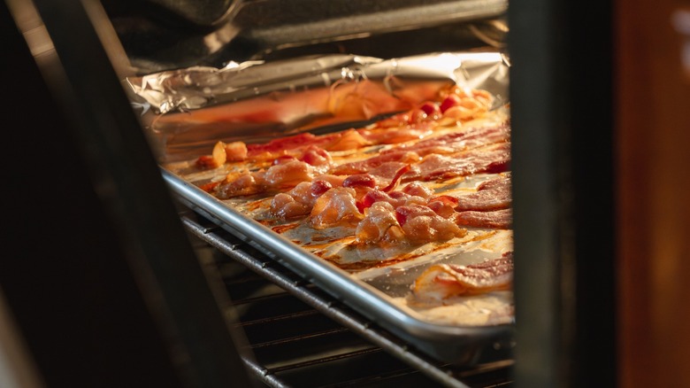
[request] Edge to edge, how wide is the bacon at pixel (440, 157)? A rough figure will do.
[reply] ~3 cm
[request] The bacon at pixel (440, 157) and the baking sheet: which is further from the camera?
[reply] the baking sheet
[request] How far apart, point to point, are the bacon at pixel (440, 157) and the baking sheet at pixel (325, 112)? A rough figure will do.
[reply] ~18 cm
